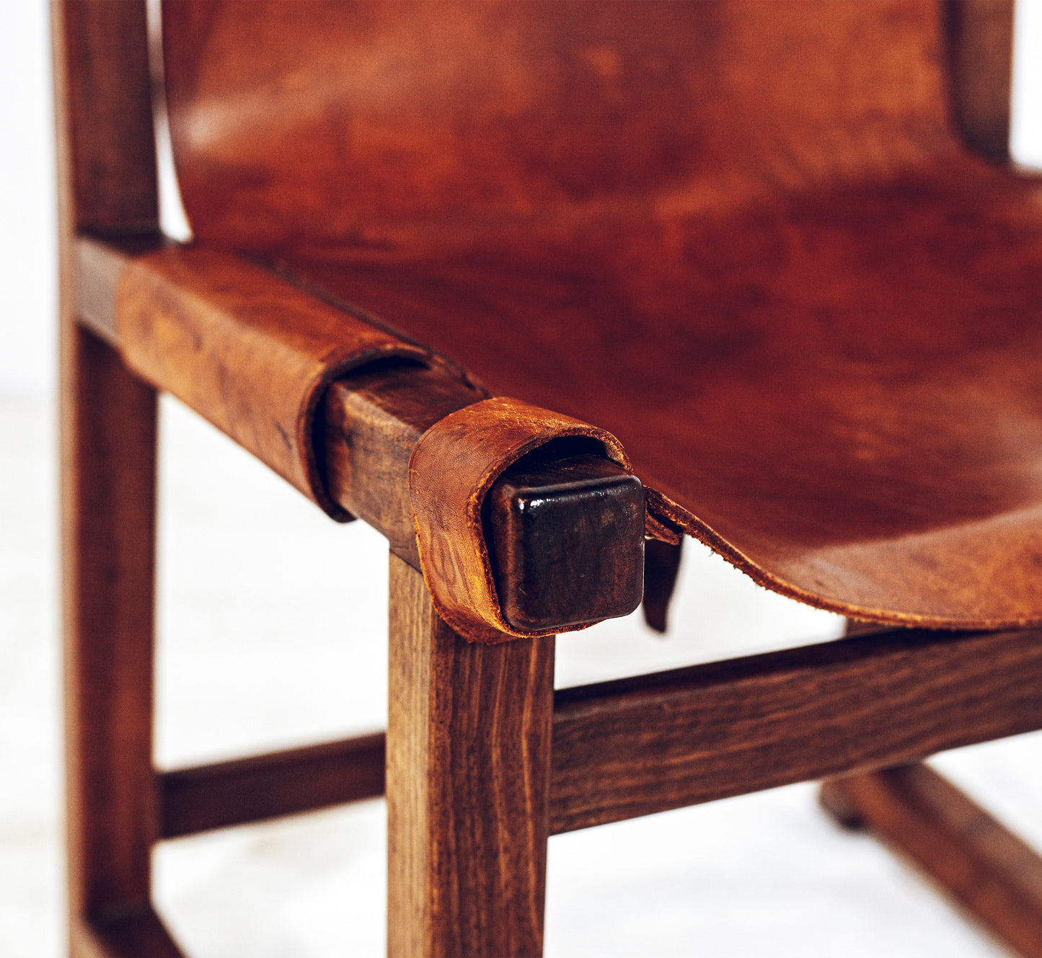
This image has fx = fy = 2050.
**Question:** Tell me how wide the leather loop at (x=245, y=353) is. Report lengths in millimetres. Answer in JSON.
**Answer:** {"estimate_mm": 54}

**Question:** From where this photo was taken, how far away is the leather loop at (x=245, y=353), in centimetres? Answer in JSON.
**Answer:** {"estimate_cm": 69.7}

